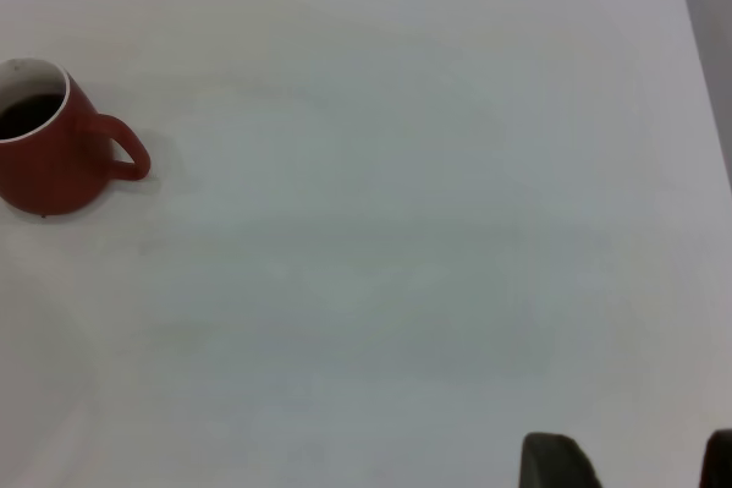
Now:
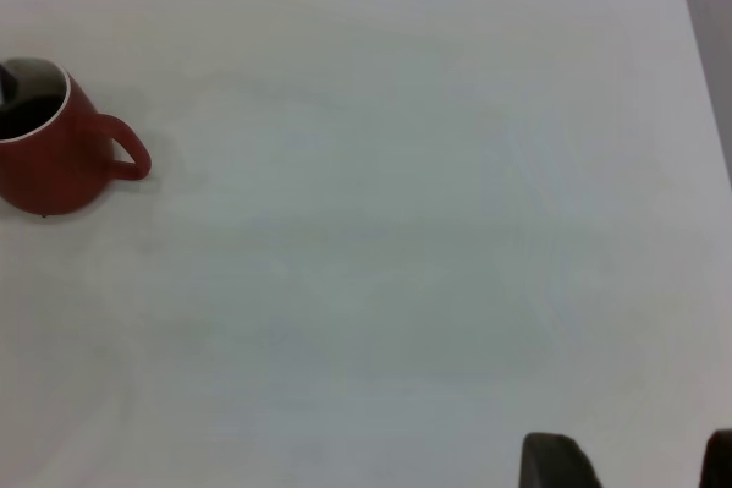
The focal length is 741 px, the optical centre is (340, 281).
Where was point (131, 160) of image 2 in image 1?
[130, 160]
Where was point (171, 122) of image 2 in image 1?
[171, 123]
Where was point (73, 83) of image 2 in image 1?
[73, 84]
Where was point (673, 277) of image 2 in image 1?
[673, 277]
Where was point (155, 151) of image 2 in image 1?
[155, 150]
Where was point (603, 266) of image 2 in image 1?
[602, 266]
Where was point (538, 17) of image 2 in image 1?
[537, 18]
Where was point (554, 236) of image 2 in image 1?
[553, 236]
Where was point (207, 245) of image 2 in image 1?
[206, 245]
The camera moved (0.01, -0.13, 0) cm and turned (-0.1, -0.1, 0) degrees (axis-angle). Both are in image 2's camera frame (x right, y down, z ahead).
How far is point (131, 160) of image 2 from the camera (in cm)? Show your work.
Same point in image 1: (130, 160)
Lens distortion: small
Corrected for the turn = (130, 160) rotated by (0.1, 0.1, 0) degrees = (131, 159)
Shift in y = 159 - 160 = -1 px, too small to triangulate
Depth ~ 57.9 cm
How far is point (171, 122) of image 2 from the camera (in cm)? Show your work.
Same point in image 1: (171, 123)
Lens distortion: small
Corrected for the turn = (171, 123) rotated by (0.1, 0.1, 0) degrees = (172, 122)
Shift in x = 172 - 171 = 1 px, too small to triangulate
Depth ~ 60.8 cm
